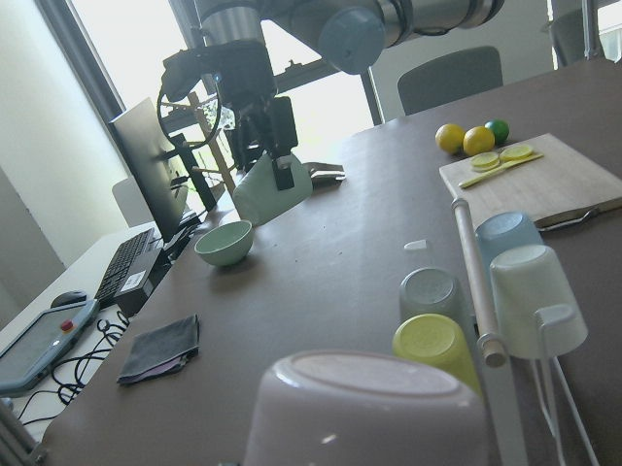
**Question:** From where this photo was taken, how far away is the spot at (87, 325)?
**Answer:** 1047 mm.

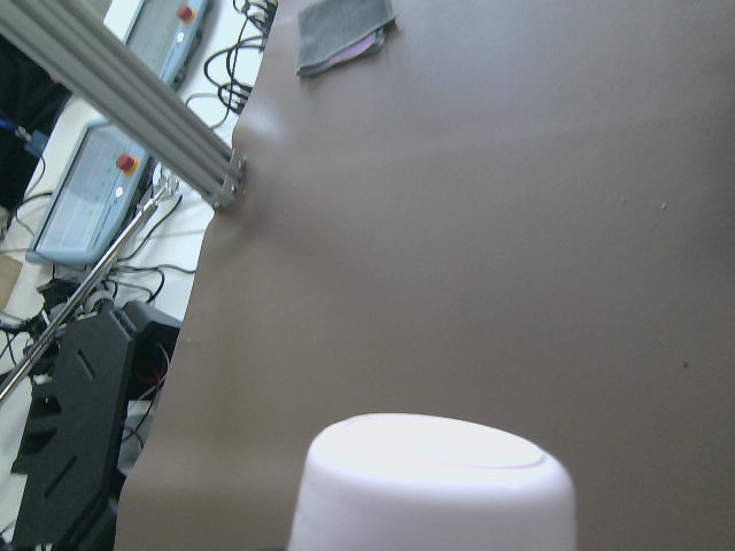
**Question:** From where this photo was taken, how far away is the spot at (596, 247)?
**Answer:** 402 mm.

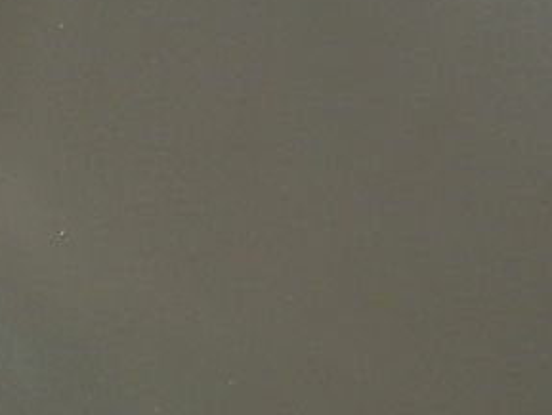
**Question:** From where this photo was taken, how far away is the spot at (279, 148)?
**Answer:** 334 mm.

